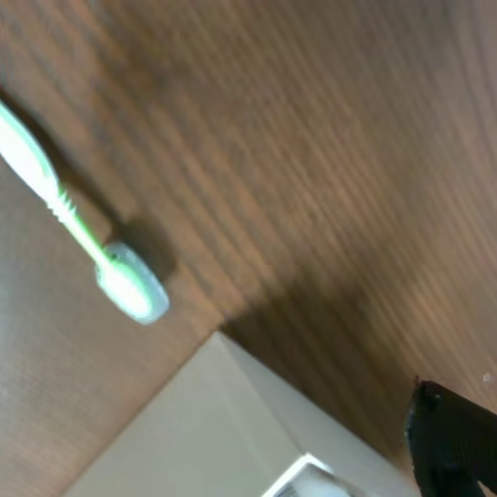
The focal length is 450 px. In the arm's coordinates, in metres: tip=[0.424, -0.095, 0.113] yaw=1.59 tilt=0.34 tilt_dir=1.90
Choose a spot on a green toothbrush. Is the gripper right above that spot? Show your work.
Green toothbrush: pixel (131, 287)
Going straight down, the gripper lands at: (100, 246)
Gap right in the image ≈ 0.012 m
Gap up in the image ≈ -0.019 m
Image right, in the arm's axes = (cos(yaw), sin(yaw)) = (cos(1.59), sin(1.59)) = (-0.019, 1.000)
Image up, in the arm's axes = (-sin(yaw), cos(yaw)) = (-1.000, -0.019)
Move = gap right × image right + gap up × image up = 0.012 × (-0.019, 1.000) + (-0.019) × (-1.000, -0.019) = (0.019, 0.012) m
Goal = tip + move = (0.424, -0.095) + (0.019, 0.012) = (0.443, -0.083) m
Distance to move = √(0.019² + 0.012²) = 0.022 m
Lined up (within 0.02 m)? 0.022 ≥ 0.02, so no
